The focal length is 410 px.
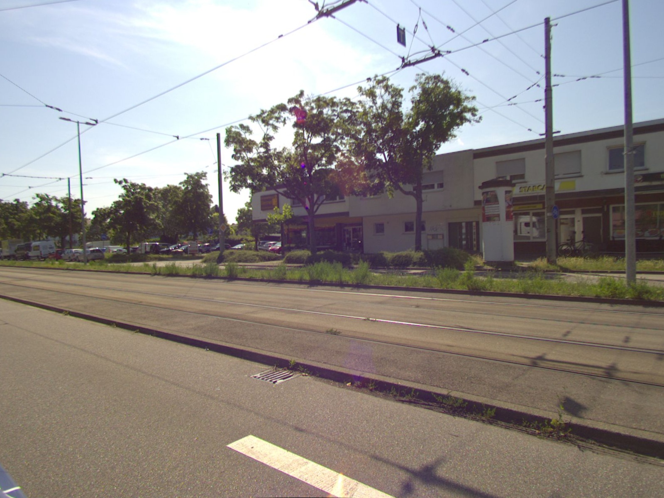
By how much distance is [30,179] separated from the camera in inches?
885

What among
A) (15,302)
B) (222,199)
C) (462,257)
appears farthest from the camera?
(222,199)

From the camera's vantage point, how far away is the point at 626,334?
20.5 feet

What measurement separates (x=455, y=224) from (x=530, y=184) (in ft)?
20.9

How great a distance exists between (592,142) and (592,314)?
20083 mm

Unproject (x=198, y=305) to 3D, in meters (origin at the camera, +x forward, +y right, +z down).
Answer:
(10.32, -3.40, 1.39)

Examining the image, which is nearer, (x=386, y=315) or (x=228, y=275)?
(x=386, y=315)

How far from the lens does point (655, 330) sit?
21.1 feet

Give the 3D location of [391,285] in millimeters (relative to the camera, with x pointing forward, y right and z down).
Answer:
(12348, 1727, 1043)

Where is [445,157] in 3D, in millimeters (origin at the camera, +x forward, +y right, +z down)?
(29014, 7782, -6087)

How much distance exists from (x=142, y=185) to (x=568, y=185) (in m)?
41.6

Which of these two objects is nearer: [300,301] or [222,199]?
[300,301]

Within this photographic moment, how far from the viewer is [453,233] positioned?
31.3 metres

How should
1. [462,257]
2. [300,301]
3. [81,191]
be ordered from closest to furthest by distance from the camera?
[300,301], [462,257], [81,191]

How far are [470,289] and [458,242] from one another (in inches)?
831

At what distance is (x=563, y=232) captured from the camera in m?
29.0

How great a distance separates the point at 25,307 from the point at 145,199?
37.3 metres

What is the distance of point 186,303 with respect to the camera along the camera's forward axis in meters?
10.7

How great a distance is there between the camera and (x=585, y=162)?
24.2 meters

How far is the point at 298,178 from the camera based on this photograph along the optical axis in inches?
1025

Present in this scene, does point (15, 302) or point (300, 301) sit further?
point (15, 302)

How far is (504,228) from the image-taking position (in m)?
20.3

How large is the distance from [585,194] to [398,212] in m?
11.7
